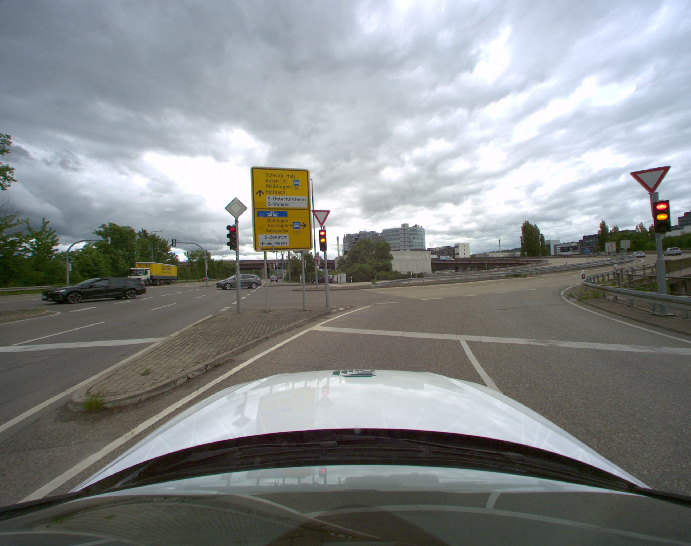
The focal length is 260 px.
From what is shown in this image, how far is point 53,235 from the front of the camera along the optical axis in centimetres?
3098

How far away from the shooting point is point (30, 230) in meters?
29.9

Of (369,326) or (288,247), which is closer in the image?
(369,326)

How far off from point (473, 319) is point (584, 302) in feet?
22.5

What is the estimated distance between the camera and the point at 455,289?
20570 mm

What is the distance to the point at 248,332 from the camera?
6.23 m

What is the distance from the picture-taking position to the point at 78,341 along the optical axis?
608 centimetres

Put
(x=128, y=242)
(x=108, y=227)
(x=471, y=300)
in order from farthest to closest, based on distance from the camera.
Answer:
1. (x=128, y=242)
2. (x=108, y=227)
3. (x=471, y=300)

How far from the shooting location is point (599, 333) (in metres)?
5.97

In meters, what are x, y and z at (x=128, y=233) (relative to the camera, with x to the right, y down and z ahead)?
(-36.88, -6.20, 42.93)

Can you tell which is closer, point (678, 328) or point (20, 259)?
point (678, 328)

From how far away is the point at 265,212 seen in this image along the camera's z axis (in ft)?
32.9

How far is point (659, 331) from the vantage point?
19.9 ft

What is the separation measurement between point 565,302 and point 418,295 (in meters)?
7.17

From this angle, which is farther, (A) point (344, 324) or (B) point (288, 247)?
(B) point (288, 247)

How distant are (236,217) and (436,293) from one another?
12761 mm

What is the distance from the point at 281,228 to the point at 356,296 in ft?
25.7

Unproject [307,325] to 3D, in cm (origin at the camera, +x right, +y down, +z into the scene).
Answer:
(-124, 154, 745)

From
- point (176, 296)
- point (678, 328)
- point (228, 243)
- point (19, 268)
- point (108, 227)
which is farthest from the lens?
point (108, 227)

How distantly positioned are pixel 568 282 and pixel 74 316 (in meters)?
30.7

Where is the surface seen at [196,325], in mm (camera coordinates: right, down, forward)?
(-4164, 1447, 7020)

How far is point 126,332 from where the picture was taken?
710 cm

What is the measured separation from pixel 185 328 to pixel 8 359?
3.09 metres
